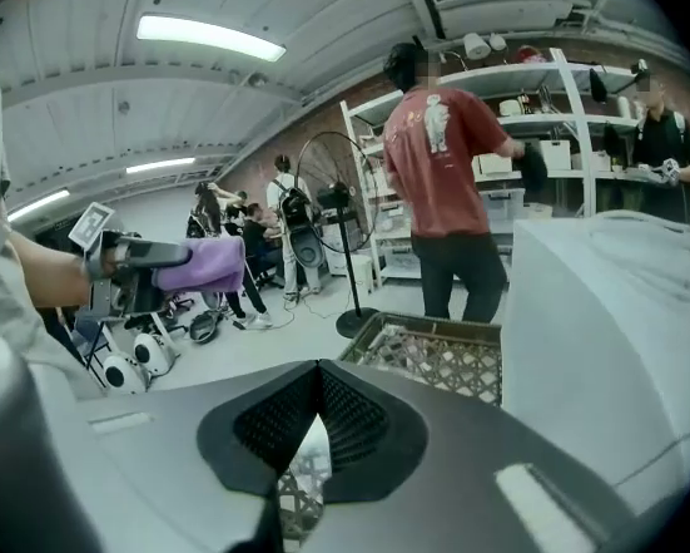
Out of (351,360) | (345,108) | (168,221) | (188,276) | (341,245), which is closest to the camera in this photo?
(188,276)

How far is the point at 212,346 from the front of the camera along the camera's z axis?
60.10 inches

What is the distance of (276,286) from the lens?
2749 mm

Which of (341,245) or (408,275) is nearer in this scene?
(408,275)

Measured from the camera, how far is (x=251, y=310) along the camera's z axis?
2.142 meters

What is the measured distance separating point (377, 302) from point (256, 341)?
119.1cm

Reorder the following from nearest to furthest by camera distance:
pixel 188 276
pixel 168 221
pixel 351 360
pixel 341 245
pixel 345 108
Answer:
pixel 188 276 → pixel 351 360 → pixel 345 108 → pixel 341 245 → pixel 168 221

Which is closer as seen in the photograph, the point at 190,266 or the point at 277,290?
the point at 190,266

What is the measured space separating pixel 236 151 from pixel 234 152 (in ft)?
0.162

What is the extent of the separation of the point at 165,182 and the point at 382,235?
489.7 cm

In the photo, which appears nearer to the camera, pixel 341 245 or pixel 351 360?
pixel 351 360

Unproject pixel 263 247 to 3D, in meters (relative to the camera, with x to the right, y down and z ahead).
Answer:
(-1.124, -0.398, 2.446)

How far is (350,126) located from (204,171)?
164.74 inches

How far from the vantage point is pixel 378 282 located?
207.8 centimetres

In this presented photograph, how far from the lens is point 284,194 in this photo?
1684mm

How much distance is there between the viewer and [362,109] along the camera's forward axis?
140.3cm

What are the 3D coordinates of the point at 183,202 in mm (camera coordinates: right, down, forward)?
(-4020, -1851, 3550)

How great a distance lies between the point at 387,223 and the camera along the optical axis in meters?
1.828

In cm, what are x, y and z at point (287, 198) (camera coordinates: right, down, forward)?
(-54.6, -75.1, 168.0)

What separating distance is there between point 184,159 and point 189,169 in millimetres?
1075

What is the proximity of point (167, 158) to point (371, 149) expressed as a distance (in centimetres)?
337.9

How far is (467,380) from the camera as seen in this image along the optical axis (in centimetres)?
30.4

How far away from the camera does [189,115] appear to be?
157.0 centimetres
